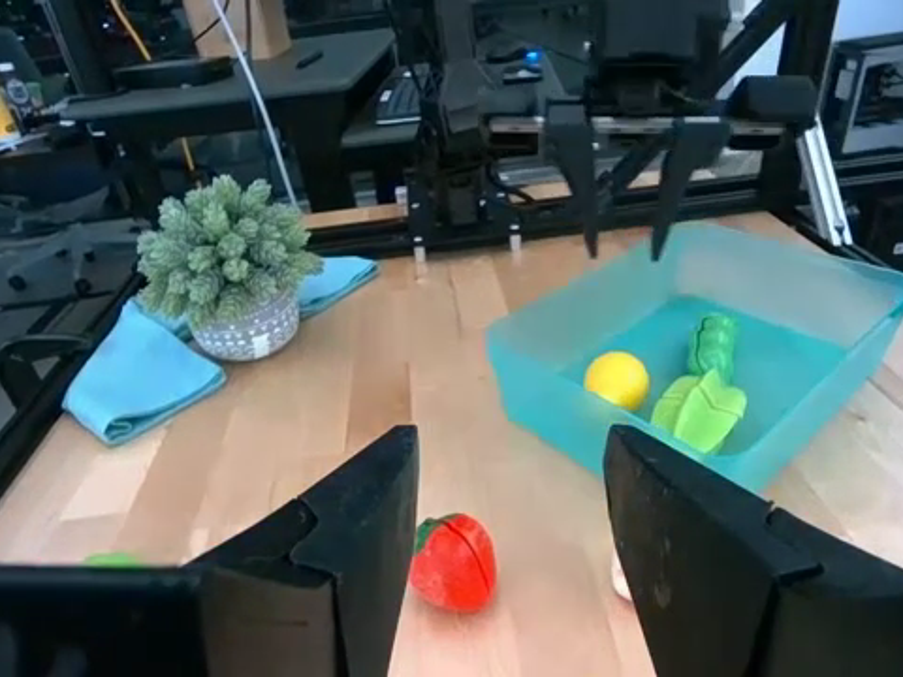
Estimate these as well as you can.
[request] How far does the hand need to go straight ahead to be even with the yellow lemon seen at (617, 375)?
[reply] Approx. 280 mm.
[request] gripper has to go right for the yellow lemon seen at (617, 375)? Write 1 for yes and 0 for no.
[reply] 1
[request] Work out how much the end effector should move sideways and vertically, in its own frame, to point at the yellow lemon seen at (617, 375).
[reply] 99 mm to the right / 103 mm down.
